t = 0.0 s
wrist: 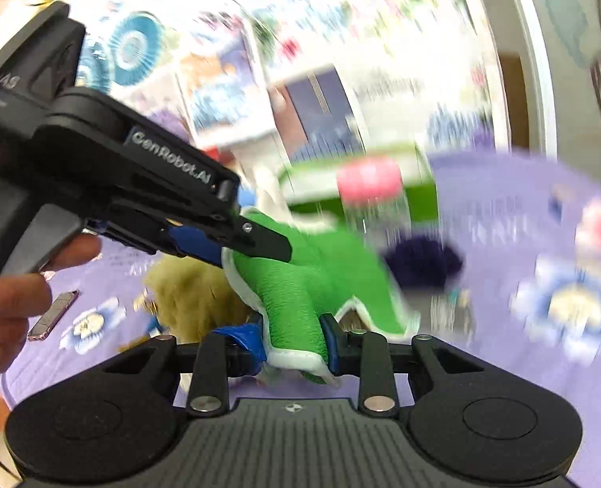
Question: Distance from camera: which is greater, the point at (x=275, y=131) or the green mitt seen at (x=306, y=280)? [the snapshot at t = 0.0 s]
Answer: The point at (x=275, y=131)

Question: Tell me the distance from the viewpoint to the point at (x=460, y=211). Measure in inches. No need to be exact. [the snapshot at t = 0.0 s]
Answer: 15 in

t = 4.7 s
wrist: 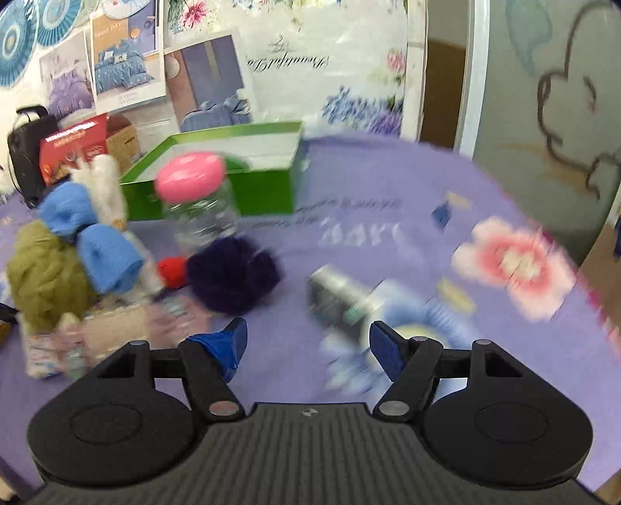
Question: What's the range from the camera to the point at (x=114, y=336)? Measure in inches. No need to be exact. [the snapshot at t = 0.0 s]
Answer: 13 in

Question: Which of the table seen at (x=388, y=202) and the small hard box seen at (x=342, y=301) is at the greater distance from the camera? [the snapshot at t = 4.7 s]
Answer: The table

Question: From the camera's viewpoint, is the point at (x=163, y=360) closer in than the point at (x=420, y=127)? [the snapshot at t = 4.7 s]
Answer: Yep

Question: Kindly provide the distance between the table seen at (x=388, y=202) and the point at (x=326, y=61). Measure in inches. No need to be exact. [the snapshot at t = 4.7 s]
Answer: 12 in

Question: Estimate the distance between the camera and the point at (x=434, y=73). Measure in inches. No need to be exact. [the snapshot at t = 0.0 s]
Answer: 19 in

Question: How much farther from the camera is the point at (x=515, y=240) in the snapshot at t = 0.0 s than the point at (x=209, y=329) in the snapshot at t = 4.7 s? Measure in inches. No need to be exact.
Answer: 2 in

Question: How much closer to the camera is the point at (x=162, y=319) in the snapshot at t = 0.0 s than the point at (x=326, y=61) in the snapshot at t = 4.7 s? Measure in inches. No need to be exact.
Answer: 9 in

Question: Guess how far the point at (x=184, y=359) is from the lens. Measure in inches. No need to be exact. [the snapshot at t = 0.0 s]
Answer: 3 in

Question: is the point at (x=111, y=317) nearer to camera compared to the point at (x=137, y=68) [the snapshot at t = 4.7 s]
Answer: Yep

